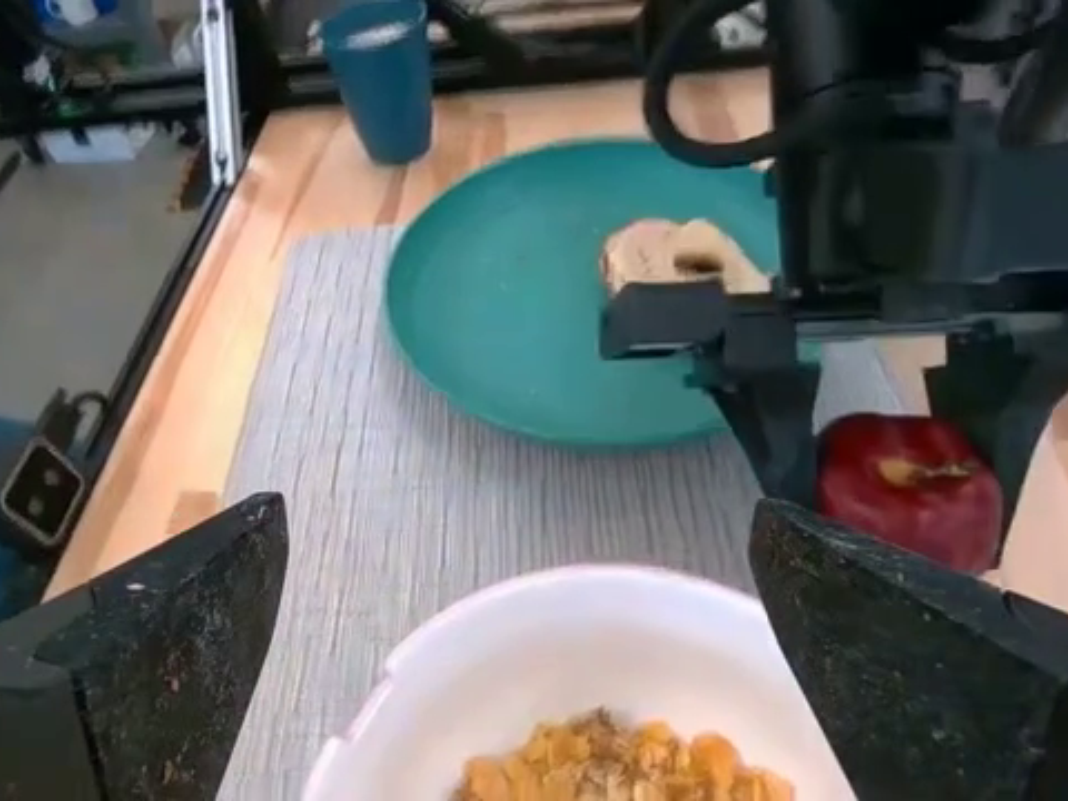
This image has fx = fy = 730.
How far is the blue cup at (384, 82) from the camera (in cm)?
55.2
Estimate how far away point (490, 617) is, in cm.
23.9
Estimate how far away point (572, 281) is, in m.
0.454
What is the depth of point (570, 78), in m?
0.637
